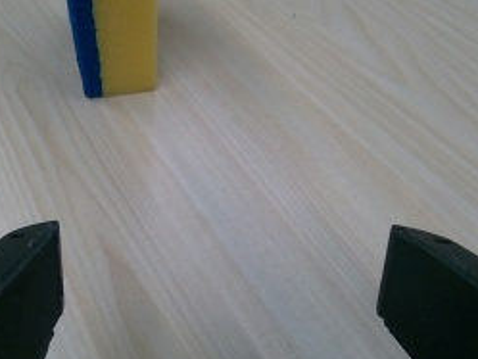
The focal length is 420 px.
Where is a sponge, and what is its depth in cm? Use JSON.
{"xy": [110, 6], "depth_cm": 16.1}
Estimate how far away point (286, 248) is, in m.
0.160
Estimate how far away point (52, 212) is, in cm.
16.5
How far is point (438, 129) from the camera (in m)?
0.194
